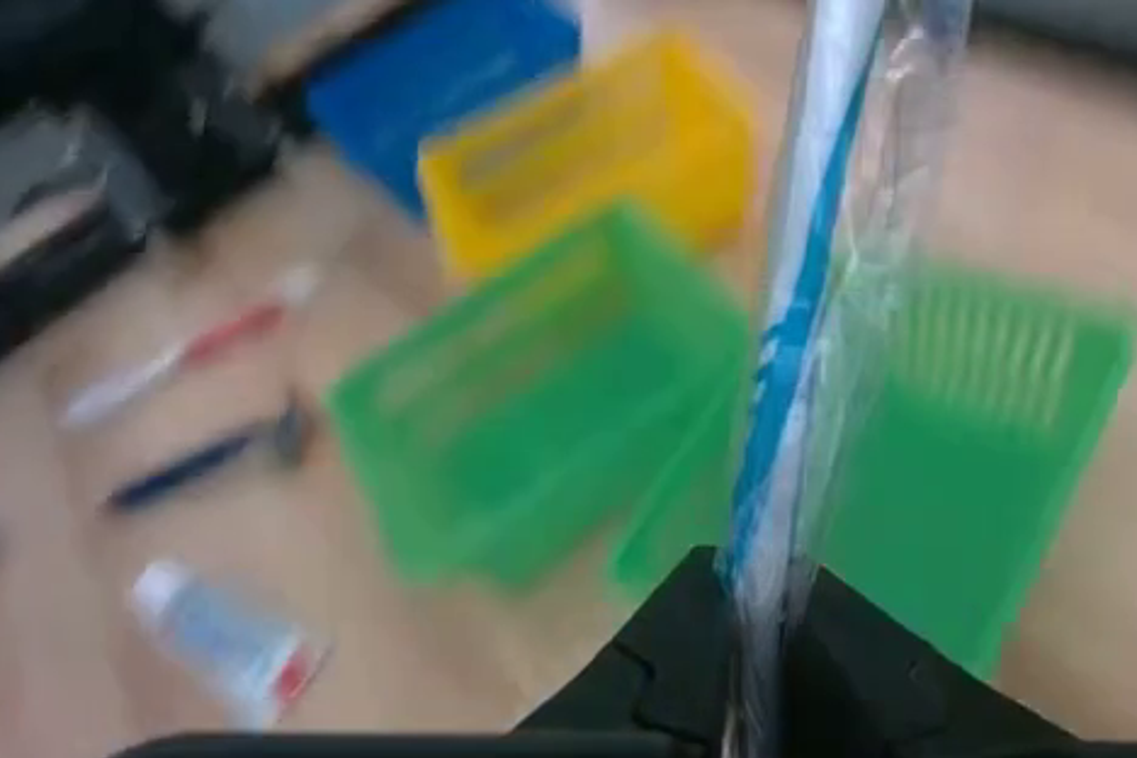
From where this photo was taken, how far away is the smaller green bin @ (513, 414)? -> about 14.4 in
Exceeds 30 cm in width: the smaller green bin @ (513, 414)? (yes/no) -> no
